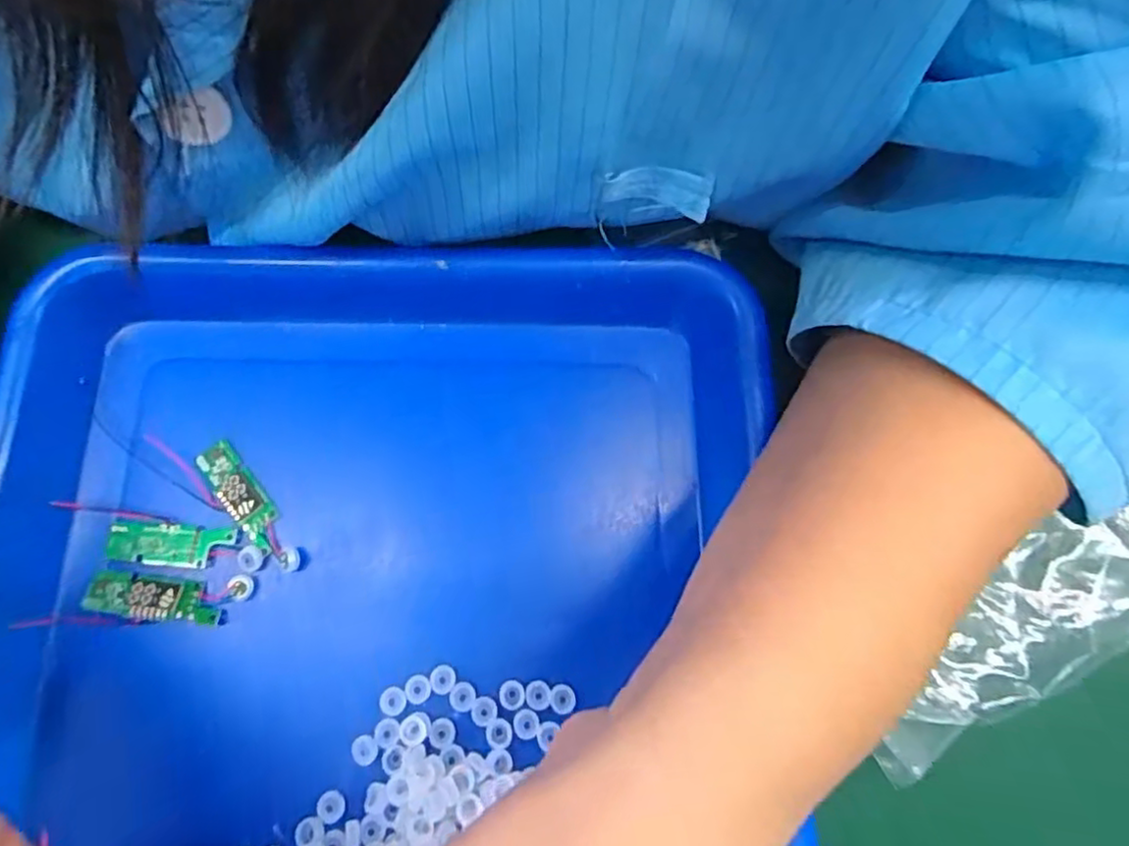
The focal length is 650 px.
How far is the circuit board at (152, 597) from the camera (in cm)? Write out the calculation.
Edge pixels: (85, 591), (222, 612)
True span ≈ 4.4 cm
Apparent span = √((222 − 85)² + (612 − 591)²) = 139 px
Depth = focal length × true span / apparent span = 650 × 4.4 / 139 = 20.6 cm
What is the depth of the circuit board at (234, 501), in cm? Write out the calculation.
Edge pixels: (204, 450), (276, 550)
True span ≈ 4.2 cm
Apparent span = √((276 − 204)² + (550 − 450)²) = 123 px
Depth = focal length × true span / apparent span = 650 × 4.2 / 123 = 22.2 cm
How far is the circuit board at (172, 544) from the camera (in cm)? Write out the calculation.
Edge pixels: (108, 532), (237, 542)
True span ≈ 4.2 cm
Apparent span = √((237 − 108)² + (542 − 532)²) = 129 px
Depth = focal length × true span / apparent span = 650 × 4.2 / 129 = 21.2 cm
